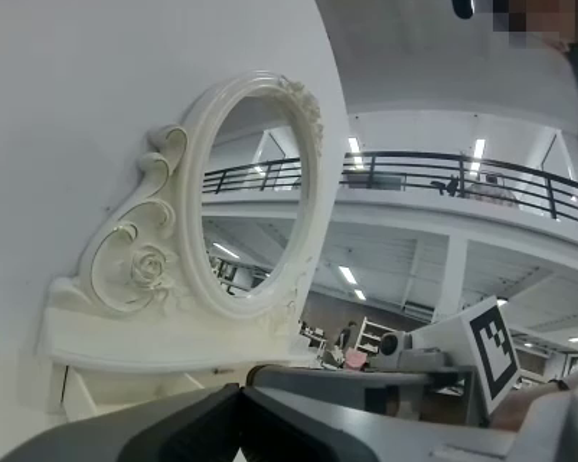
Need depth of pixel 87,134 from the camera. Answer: Approximately 23.0 cm.
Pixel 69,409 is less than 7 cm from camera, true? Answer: No.
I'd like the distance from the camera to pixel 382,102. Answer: Approximately 371.1 cm.
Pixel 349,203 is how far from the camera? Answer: Approximately 323.7 cm.
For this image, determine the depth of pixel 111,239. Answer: Approximately 23.8 cm.
